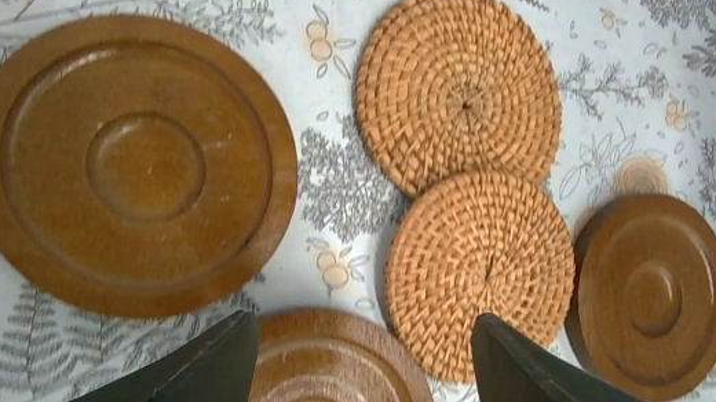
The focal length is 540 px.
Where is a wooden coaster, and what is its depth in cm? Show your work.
Pixel: (132, 156)
Edge pixels: (132, 17), (132, 315)
Span in pixels = 315 - 17 = 298 px
Real span: about 10.7 cm
Distance from the camera = focal length * real span / span in pixels = 540 * 10.7 / 298 = 19.4 cm
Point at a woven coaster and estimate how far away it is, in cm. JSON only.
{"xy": [457, 97], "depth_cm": 24.3}
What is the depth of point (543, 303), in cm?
25.4
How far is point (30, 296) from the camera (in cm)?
18.5
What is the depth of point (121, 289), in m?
0.189
